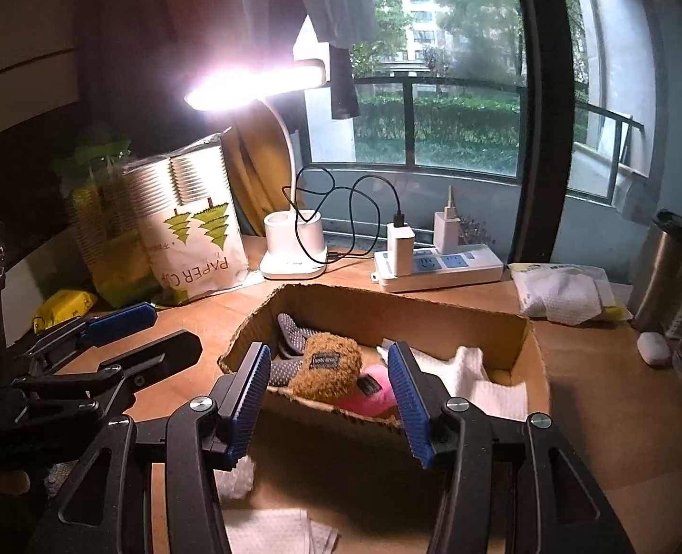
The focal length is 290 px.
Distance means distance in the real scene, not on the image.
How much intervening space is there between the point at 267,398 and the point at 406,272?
0.24 meters

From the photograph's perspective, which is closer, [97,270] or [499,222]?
[97,270]

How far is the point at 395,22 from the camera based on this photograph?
1.190 ft

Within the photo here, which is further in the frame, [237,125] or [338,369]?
[237,125]

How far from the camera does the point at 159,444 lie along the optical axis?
0.06m

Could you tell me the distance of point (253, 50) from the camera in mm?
328

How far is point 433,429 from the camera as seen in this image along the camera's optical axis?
2.86 inches

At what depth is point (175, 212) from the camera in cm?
32.6

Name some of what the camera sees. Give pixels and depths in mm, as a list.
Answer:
- white cloth [471,379]: 231 mm
- pink toy [371,395]: 226 mm
- brown plush toy [328,367]: 221 mm
- cardboard box [530,364]: 210 mm

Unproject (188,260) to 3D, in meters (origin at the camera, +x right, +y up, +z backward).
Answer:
(-0.207, 0.022, -0.360)

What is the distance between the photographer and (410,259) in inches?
14.59

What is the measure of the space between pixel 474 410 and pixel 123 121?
613mm

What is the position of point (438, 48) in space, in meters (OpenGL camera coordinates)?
(0.174, 0.392, -0.372)

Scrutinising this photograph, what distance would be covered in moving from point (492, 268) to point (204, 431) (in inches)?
16.32

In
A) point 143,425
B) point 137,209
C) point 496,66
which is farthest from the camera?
point 496,66

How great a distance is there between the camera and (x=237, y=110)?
1.262 ft

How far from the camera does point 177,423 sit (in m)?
0.06

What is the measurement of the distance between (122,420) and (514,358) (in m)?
0.31
